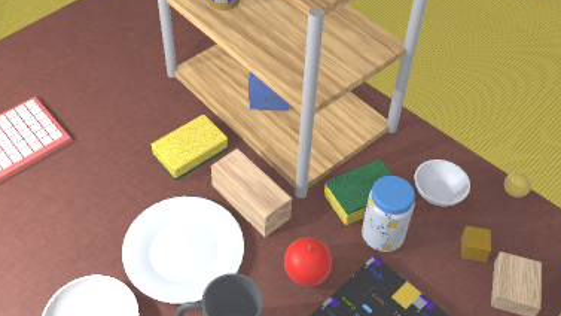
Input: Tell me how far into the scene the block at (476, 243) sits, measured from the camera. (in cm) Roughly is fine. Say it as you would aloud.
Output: one hundred centimetres
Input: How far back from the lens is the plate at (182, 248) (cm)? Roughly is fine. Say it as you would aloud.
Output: one hundred two centimetres
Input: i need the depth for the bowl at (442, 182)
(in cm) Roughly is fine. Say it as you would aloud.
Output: one hundred eleven centimetres
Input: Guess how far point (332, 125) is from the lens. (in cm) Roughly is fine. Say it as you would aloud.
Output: one hundred seventeen centimetres
